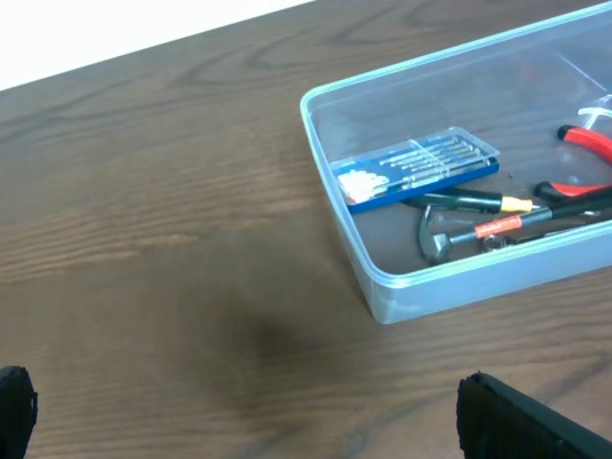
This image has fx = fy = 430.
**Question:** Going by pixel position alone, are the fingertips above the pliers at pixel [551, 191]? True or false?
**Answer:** False

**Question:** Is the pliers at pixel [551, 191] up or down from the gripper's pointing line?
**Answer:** Down

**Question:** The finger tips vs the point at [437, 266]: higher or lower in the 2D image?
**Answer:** Lower

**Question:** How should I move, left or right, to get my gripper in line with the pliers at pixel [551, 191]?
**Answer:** right

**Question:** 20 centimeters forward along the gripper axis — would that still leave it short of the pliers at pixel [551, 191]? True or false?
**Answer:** True

